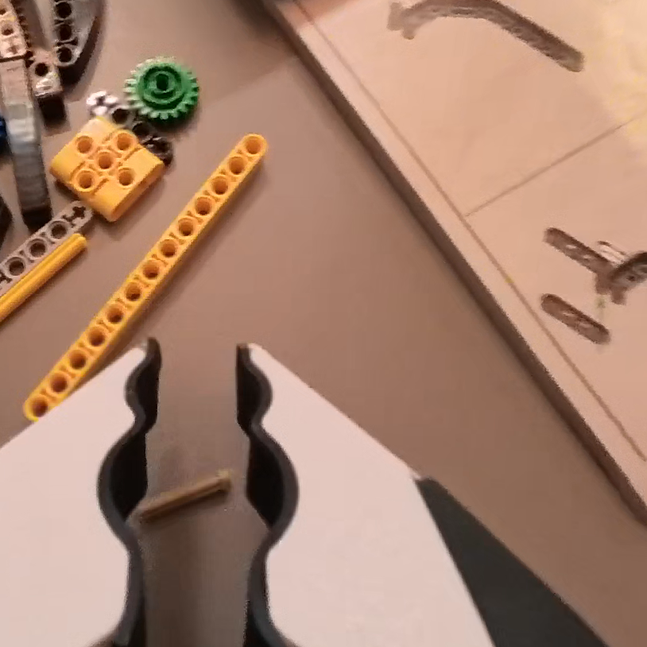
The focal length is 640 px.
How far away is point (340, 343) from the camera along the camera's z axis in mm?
184

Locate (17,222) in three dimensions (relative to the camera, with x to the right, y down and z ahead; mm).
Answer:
(-91, -29, 179)

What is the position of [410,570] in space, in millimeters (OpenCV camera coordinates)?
(10, 31, 79)

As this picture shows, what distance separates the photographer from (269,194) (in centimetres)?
19.6

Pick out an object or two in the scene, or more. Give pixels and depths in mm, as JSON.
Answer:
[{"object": "long yellow beam", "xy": [149, 276], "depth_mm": 178}, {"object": "small tan pin", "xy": [184, 493], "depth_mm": 159}, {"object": "open instruction booklet", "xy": [594, 180], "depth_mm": 211}]

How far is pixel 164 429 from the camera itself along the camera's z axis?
0.166 m

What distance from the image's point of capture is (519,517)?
17.6 centimetres

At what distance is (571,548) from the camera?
6.91 inches

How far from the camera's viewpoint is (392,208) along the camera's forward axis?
202 millimetres

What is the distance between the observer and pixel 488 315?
19.5 centimetres

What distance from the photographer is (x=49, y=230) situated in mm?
176

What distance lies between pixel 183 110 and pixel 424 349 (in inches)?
3.89
